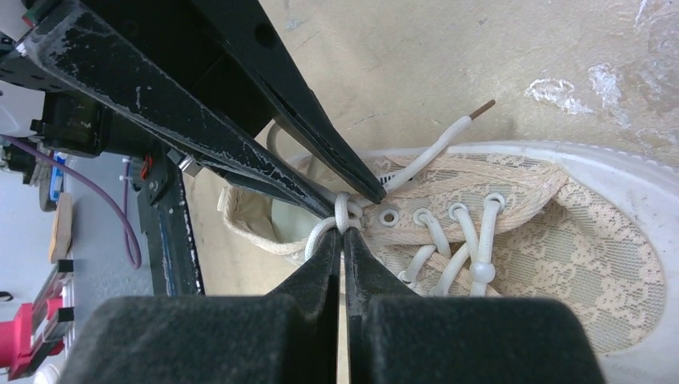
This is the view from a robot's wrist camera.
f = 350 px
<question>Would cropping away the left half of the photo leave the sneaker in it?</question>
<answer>yes</answer>
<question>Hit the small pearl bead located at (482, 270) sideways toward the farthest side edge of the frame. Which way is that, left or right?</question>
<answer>left</answer>
